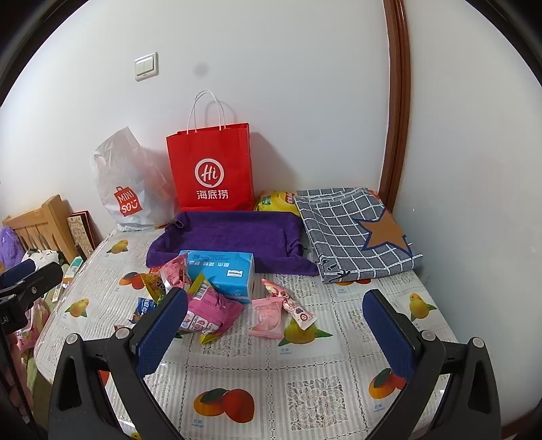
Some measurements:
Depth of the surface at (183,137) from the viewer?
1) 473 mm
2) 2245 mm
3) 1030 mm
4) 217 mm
1
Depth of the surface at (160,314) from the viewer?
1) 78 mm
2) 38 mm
1
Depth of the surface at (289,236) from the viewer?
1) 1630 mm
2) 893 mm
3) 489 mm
3
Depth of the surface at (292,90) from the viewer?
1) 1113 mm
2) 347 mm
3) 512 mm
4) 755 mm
3
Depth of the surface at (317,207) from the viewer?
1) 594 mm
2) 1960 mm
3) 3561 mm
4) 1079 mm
1
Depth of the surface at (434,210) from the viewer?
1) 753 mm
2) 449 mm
2
